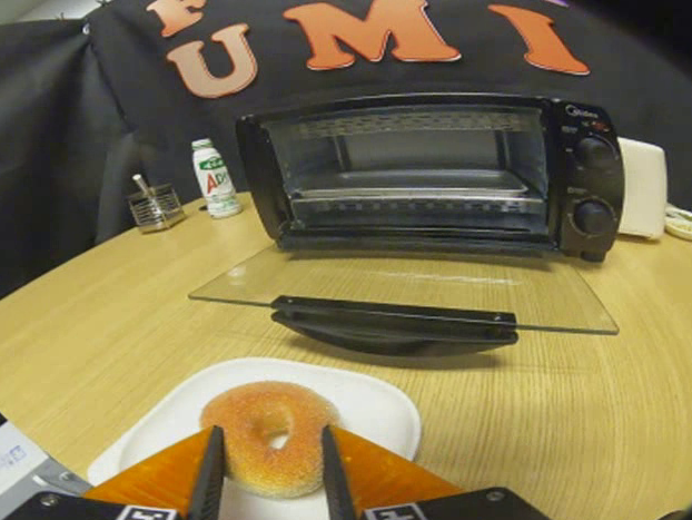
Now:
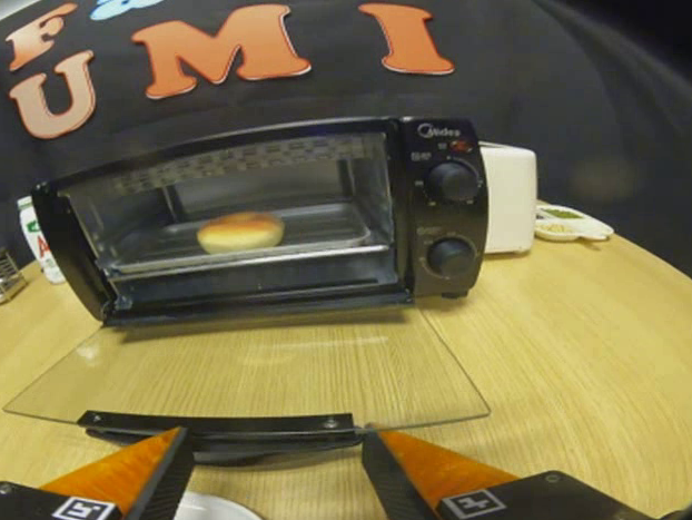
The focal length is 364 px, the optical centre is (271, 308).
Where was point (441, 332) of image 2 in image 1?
[578, 279]
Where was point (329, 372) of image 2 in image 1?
[482, 298]
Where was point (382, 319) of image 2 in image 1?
[529, 266]
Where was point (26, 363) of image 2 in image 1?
[187, 276]
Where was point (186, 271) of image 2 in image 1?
[364, 199]
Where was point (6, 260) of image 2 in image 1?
[169, 194]
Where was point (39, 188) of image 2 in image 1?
[244, 120]
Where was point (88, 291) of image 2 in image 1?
[270, 210]
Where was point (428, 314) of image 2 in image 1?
[569, 267]
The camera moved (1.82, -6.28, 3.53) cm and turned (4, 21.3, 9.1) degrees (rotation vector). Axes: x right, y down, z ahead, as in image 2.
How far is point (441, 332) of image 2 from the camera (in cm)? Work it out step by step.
Same point in image 1: (578, 279)
Lens distortion: too large to triangulate
Estimated depth ≈ 27.7 cm
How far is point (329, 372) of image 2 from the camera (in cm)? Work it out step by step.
Same point in image 1: (482, 298)
Lens distortion: too large to triangulate
Estimated depth ≈ 26.4 cm
